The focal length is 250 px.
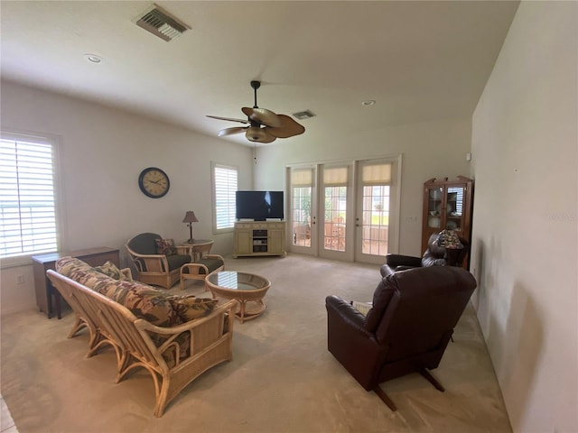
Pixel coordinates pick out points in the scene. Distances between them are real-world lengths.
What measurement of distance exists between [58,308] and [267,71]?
12.2ft

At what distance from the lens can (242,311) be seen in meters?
2.88

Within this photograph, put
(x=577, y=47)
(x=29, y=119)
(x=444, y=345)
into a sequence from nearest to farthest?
(x=577, y=47) < (x=444, y=345) < (x=29, y=119)

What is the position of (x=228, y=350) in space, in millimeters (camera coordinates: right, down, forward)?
(-539, 1186, 2188)

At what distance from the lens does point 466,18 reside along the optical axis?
1966 mm

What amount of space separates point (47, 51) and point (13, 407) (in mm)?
3065

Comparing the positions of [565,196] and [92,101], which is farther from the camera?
[92,101]

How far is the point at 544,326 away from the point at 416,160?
401cm

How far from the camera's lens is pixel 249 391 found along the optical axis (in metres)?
1.88

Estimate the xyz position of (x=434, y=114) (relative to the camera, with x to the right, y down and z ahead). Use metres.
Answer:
(2.46, -1.73, 4.17)

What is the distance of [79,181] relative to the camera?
143 inches

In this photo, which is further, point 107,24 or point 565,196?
point 107,24

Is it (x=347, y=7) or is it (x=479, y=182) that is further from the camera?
(x=479, y=182)

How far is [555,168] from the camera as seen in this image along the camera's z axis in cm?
127

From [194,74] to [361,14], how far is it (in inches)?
75.4

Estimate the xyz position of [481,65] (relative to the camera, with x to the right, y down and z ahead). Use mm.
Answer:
(2050, -1608, 2631)

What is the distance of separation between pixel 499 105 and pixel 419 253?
10.3ft

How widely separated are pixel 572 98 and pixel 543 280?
0.91 meters

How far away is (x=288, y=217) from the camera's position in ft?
21.2

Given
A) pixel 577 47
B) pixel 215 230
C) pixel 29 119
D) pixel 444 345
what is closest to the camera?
pixel 577 47

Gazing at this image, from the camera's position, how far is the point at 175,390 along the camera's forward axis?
5.81 ft

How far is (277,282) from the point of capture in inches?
166

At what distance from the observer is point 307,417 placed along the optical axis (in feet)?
5.44
